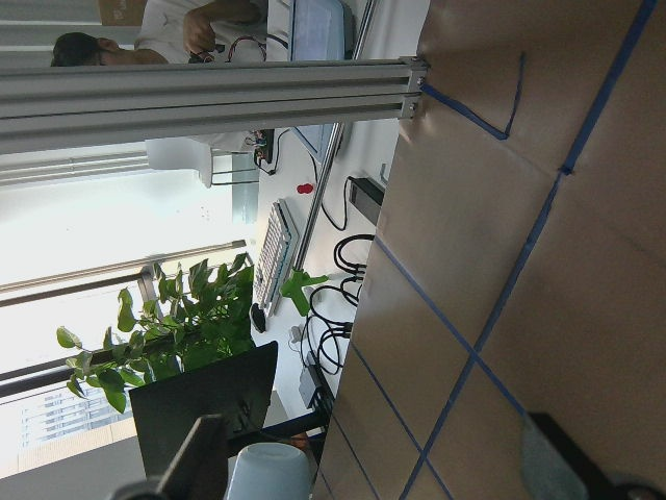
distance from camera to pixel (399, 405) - 30.3 inches
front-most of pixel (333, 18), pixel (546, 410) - Pixel (546, 410)
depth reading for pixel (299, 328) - 52.5 inches
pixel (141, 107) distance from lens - 16.9 inches
